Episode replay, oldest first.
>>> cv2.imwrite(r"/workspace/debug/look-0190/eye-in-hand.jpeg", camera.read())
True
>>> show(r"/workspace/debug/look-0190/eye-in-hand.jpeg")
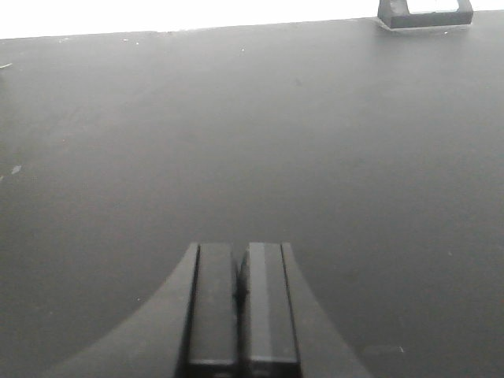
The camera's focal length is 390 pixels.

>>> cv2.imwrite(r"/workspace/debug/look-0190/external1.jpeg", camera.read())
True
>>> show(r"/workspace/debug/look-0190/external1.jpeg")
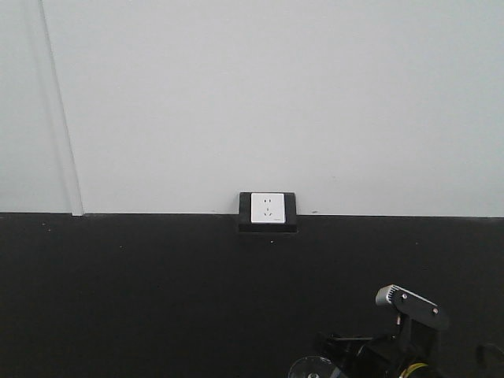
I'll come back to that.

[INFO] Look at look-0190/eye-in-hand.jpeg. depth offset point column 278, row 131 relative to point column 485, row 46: -18.5 cm
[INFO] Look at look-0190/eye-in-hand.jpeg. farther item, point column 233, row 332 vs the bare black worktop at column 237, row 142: The bare black worktop at column 237, row 142
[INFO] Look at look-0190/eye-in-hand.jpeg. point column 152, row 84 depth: 59.7 cm
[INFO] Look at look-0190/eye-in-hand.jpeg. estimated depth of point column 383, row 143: 41.1 cm
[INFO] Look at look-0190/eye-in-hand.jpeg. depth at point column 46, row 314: 26.0 cm
